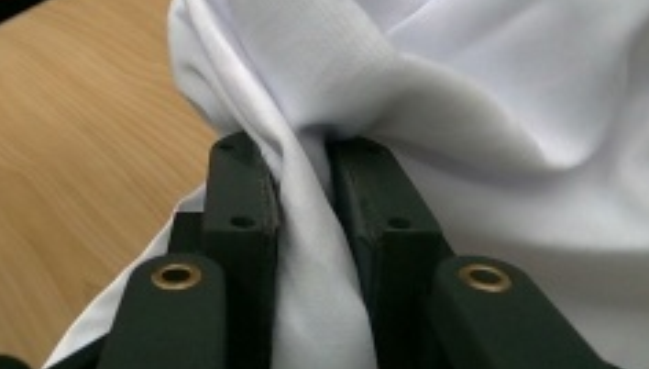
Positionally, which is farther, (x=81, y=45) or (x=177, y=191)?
(x=81, y=45)

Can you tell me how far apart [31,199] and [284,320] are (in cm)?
29.1

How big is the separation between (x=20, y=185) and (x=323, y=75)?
11.56 inches

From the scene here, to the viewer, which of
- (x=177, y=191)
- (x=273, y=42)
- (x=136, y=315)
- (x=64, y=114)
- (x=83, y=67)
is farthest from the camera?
(x=83, y=67)

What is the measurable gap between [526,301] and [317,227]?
0.101ft

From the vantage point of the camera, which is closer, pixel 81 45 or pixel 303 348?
pixel 303 348

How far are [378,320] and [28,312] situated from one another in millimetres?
242

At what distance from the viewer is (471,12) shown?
0.493 feet

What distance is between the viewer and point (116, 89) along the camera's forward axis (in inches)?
15.51

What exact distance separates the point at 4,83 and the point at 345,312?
42.3 centimetres

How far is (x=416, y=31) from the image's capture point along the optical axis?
148 mm

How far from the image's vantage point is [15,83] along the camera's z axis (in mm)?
414

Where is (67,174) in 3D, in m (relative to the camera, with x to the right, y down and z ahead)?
(-0.152, -0.005, 0.337)

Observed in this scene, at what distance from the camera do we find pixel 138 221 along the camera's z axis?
1.001ft

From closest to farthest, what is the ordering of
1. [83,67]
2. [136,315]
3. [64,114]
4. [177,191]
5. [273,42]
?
[136,315] < [273,42] < [177,191] < [64,114] < [83,67]

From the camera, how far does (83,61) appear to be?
425 mm

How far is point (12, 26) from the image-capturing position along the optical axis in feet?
1.59

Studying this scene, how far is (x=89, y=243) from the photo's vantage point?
0.974ft

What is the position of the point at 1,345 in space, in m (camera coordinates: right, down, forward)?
(-0.146, 0.073, 0.258)

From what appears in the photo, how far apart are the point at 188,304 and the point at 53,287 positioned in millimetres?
246

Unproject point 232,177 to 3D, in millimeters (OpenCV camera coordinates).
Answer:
(-14, -1, 91)

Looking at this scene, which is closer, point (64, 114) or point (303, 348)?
point (303, 348)

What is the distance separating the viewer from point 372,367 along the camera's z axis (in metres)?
0.08
